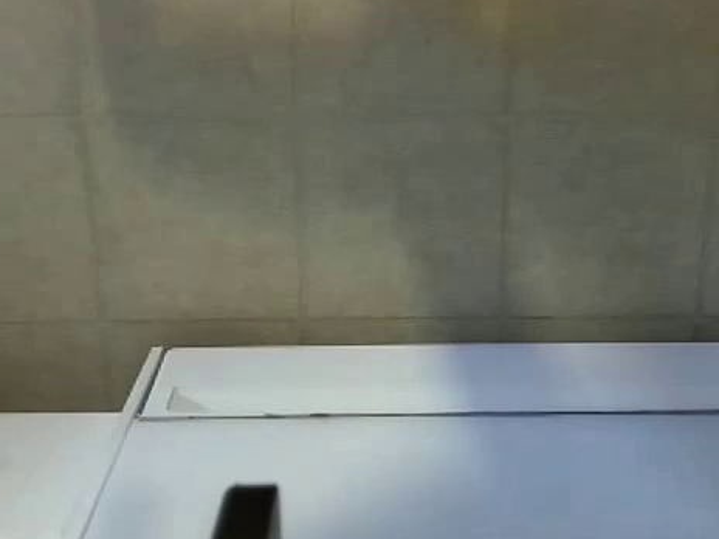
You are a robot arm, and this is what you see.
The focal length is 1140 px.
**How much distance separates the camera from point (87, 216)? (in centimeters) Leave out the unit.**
130.2

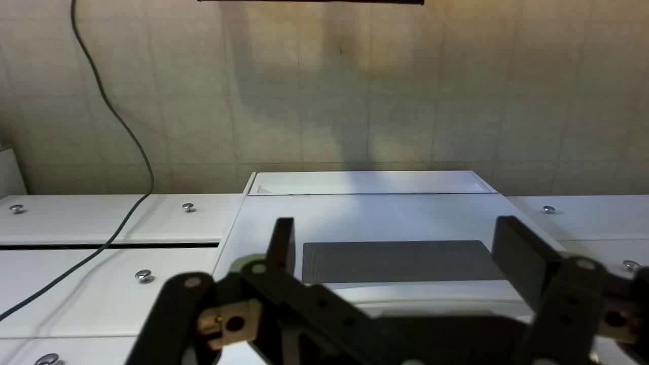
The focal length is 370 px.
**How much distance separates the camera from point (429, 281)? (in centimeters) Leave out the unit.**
69.8

